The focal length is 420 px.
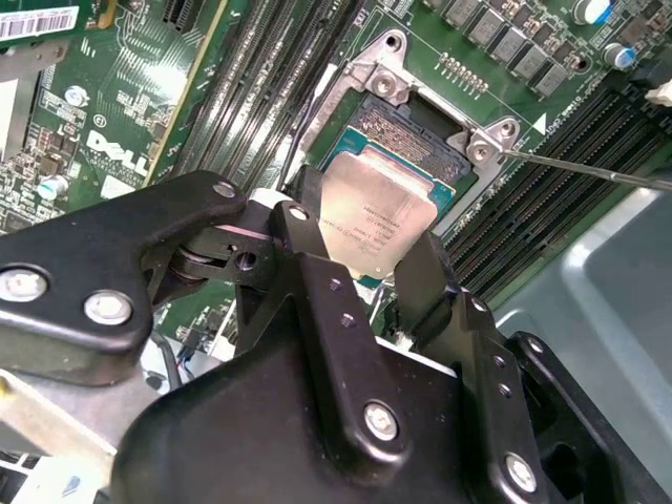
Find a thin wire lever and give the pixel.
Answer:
(588,169)

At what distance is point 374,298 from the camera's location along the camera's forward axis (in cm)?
20.6

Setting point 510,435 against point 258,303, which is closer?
point 510,435

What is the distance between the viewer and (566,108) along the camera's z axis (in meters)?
0.158

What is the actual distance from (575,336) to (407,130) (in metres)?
0.108

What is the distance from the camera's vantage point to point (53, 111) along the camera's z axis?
167 millimetres

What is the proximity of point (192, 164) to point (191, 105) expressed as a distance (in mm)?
34

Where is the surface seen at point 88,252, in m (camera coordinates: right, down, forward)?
(-0.040, 0.000, 0.068)

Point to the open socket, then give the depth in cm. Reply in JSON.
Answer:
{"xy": [404, 130], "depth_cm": 16.3}

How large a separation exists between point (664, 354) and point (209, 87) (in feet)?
0.601

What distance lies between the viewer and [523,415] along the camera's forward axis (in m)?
0.082

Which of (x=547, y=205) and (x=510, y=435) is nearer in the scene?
(x=510, y=435)

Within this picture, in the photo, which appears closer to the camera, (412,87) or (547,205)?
(412,87)

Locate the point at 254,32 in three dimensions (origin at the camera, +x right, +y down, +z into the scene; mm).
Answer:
(-28, -76, 145)

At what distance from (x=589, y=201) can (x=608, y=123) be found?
3.4 centimetres

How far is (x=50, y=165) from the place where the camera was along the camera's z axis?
175 millimetres

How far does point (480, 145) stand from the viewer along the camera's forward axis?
15.8cm

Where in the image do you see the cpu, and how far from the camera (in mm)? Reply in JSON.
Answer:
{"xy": [377, 210], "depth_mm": 147}

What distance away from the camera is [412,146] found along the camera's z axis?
16.6 centimetres

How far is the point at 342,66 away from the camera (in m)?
0.152
